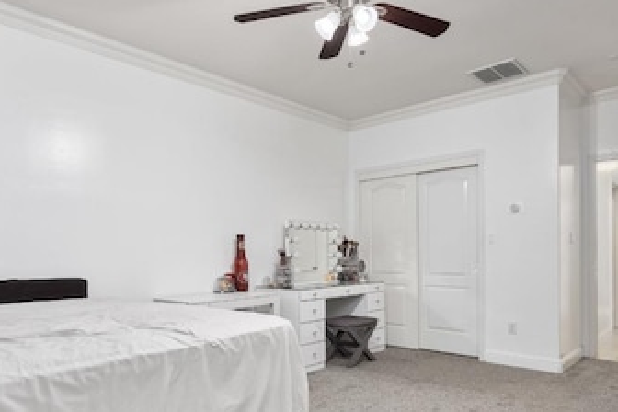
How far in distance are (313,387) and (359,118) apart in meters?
3.20

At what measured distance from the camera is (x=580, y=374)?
4067mm

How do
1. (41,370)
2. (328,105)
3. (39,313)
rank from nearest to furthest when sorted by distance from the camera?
(41,370) < (39,313) < (328,105)

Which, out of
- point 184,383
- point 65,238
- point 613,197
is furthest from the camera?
point 613,197

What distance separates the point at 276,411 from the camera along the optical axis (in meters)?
1.83

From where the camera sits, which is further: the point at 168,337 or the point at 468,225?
the point at 468,225

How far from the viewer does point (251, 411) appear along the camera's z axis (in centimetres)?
173

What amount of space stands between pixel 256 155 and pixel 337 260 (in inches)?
57.4

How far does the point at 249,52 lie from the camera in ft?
12.6

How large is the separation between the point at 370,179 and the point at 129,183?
2.85m

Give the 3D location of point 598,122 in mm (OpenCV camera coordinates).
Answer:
(2767, -772, 4890)

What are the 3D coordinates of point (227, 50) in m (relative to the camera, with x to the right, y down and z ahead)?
(-0.62, -1.14, 3.81)

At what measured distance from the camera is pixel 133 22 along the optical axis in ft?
11.1

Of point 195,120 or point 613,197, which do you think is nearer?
point 195,120

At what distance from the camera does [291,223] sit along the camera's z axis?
4.89m

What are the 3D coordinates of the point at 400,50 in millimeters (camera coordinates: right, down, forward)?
(674, -1141, 3849)

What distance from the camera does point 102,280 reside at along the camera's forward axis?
3444 mm

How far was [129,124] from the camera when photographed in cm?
373

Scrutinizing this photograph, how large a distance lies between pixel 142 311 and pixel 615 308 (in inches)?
269

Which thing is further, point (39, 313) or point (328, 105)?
point (328, 105)

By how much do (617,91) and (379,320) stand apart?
10.2 ft

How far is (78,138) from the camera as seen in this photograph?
3410mm

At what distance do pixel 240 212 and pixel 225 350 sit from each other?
9.46 ft
